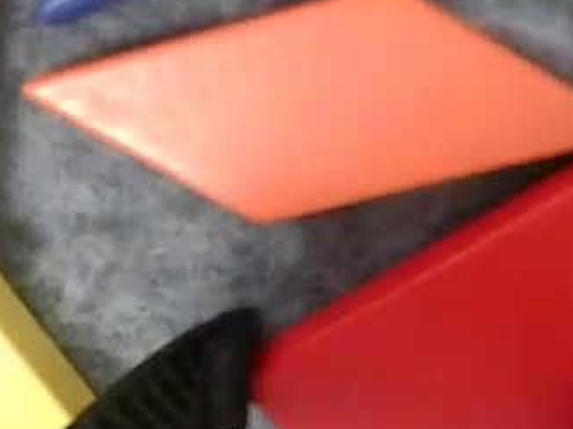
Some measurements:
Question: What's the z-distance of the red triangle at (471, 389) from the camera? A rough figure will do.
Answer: roughly 11 cm

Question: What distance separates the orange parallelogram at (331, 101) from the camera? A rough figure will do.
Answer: roughly 10 cm

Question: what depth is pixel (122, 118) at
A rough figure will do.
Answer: roughly 10 cm

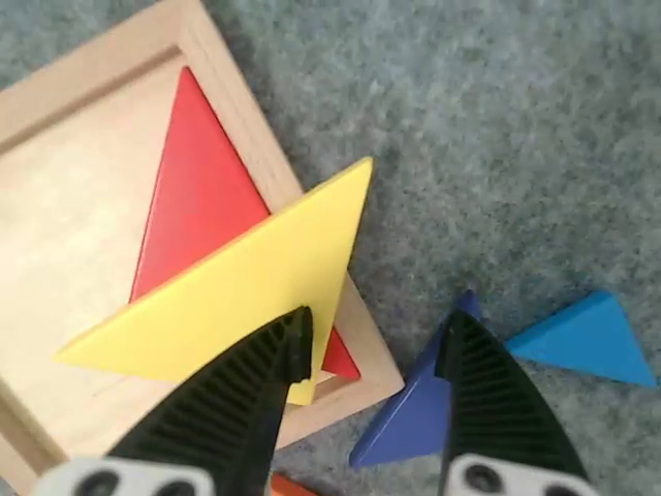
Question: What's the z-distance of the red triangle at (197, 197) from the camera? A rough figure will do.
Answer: roughly 12 cm

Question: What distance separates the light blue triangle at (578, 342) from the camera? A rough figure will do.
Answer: roughly 14 cm

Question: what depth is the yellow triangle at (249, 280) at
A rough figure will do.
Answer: roughly 12 cm

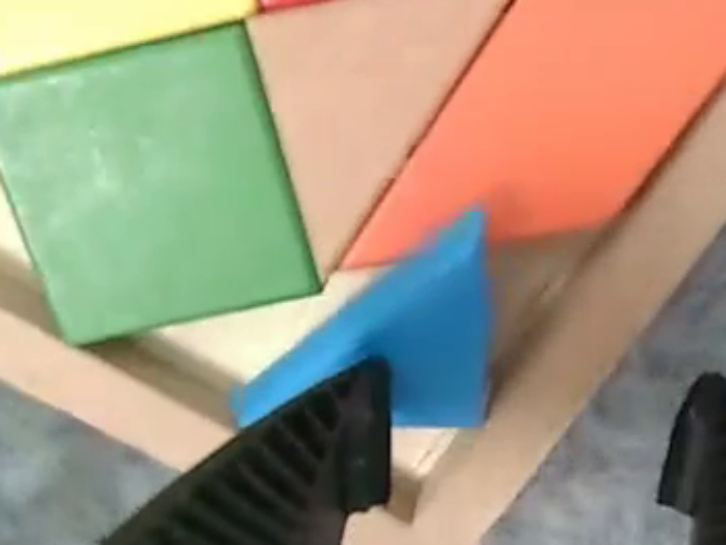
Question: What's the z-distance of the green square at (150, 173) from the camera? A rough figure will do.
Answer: roughly 12 cm

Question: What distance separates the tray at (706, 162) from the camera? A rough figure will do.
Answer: roughly 11 cm

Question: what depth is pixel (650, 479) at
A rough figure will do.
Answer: roughly 14 cm

